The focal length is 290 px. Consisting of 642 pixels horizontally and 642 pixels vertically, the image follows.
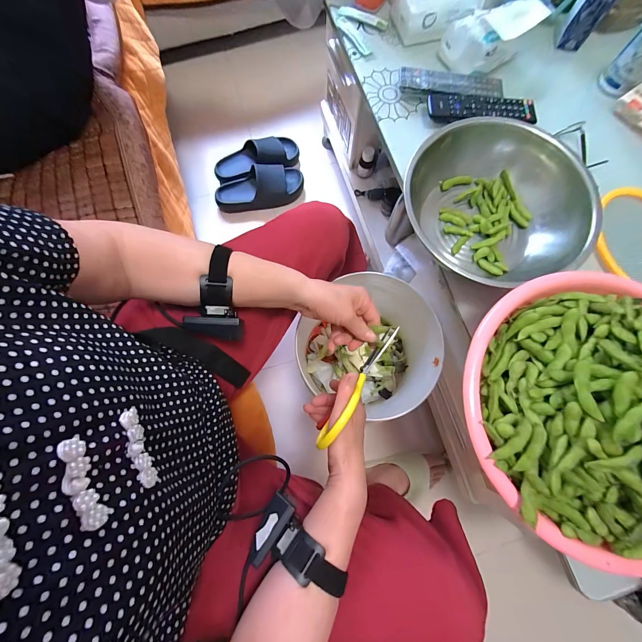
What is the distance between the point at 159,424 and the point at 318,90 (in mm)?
1066

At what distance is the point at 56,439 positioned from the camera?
0.554 feet

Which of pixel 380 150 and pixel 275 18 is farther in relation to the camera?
pixel 275 18

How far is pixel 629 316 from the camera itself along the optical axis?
1.047ft

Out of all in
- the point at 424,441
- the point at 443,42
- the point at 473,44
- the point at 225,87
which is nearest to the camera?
the point at 473,44

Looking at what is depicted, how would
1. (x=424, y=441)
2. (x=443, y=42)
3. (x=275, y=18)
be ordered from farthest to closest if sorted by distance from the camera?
(x=275, y=18), (x=424, y=441), (x=443, y=42)

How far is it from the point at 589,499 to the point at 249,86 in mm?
1386

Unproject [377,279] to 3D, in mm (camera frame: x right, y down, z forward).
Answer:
(112, -83, 582)

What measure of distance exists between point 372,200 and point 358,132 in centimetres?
17.1

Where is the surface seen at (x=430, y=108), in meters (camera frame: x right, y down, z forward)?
(0.195, -0.378, 0.520)

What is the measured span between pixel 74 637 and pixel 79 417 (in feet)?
0.351

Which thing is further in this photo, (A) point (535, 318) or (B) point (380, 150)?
(B) point (380, 150)

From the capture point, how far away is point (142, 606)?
17.4 centimetres

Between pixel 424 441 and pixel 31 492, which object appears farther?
pixel 424 441

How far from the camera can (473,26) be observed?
49.4 centimetres

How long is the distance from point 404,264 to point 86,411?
2.190 ft

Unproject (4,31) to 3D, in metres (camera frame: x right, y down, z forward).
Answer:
(-0.467, -0.427, 0.431)

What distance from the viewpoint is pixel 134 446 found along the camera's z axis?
8.11 inches

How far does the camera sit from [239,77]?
41.56 inches

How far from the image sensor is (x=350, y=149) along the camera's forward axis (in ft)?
2.698

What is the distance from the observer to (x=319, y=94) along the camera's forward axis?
0.922m

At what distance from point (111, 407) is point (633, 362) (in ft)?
1.484

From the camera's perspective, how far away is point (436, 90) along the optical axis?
0.530m
